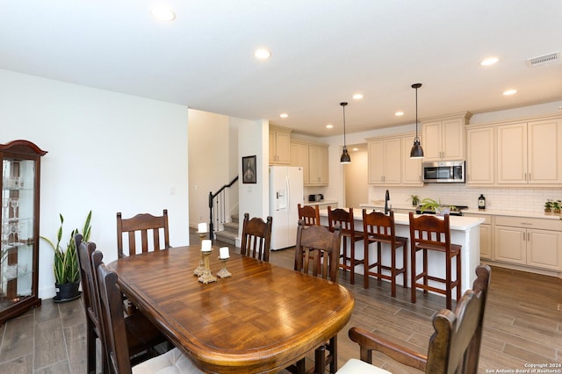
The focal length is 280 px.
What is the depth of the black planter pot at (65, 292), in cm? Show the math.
Edges: (53, 297), (81, 293)
Physical size: about 31.5 cm
Size in pixels = sqrt((81 - 53)^2 + (297 - 293)^2) = 28 px
Depth = focal length * physical size / size in pixels = 280 * 31.5 / 28 = 315.0 cm
